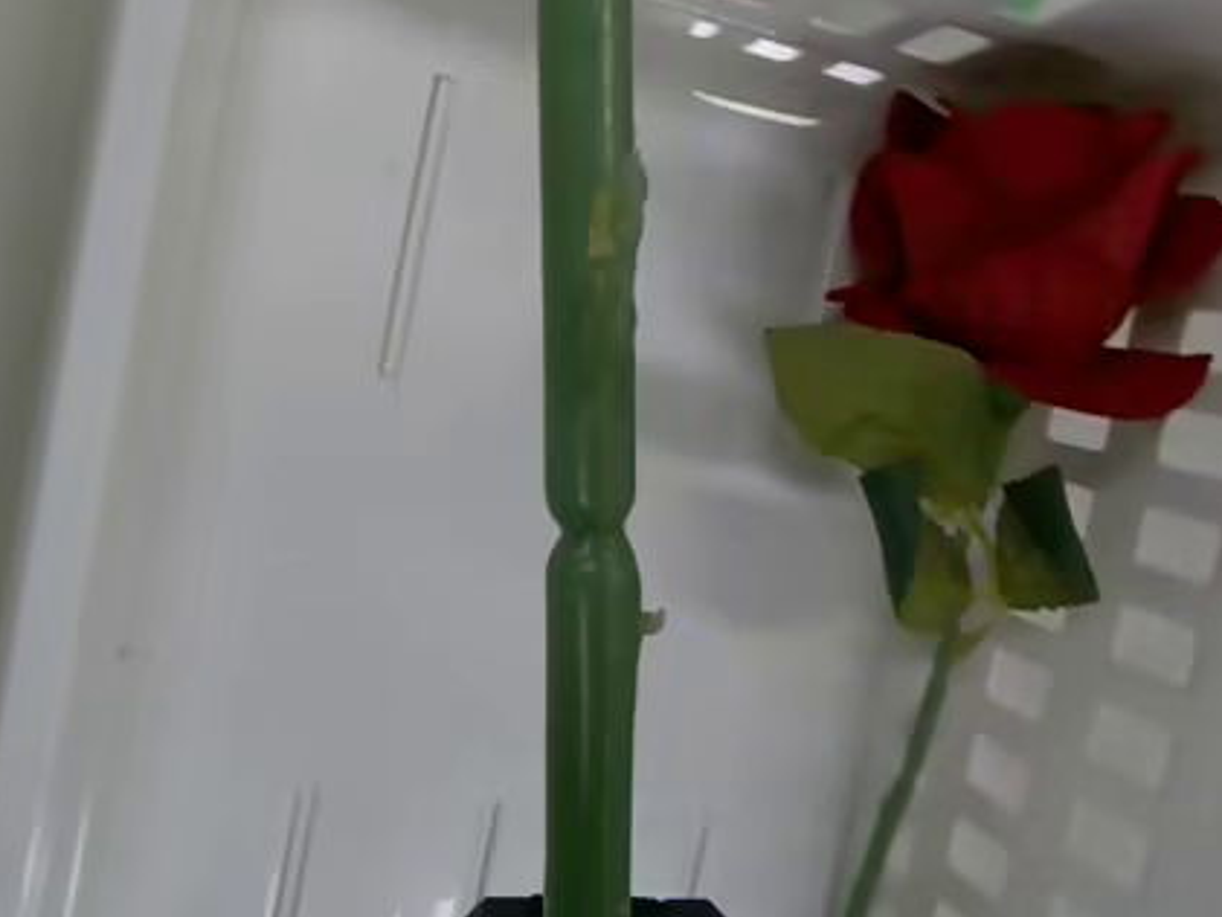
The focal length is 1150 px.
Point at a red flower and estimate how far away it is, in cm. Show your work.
Location: (1026, 242)
Endpoints: (852, 206), (1198, 277)
Span in the image = √((1198 - 852)² + (277 - 206)²) = 353 px
Actual span ≈ 8.3 cm
Depth = focal length · actual span / span in the image = 1150 · 8.3 / 353 = 27.0 cm
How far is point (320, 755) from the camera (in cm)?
28.3
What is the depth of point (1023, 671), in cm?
31.1
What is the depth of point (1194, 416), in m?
0.275
